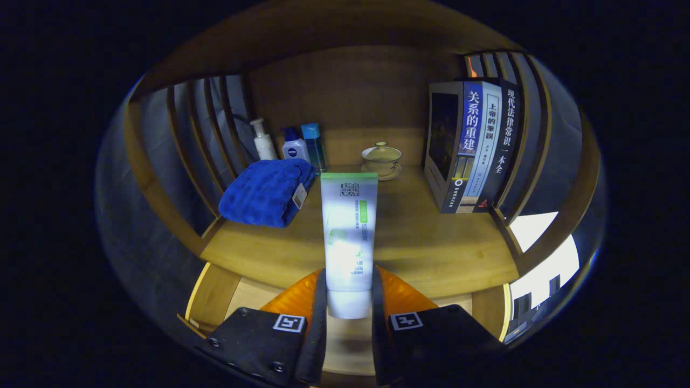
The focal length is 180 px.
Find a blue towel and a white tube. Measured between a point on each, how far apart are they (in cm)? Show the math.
Blue towel: pixel (257, 203), depth: about 27.8 cm
White tube: pixel (351, 187), depth: about 11.6 cm
Difference across the image: about 16.3 cm
Depth difference = 27.8 - 11.6 = 16.2 cm
Total distance = sqrt(difference across the image^2 + depth difference^2) = sqrt(16.3^2 + 16.2^2) = 23.0 cm
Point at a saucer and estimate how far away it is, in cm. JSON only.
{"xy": [396, 173], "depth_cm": 37.9}
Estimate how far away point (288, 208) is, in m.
0.300
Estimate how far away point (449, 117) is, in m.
0.212
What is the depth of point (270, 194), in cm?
29.2
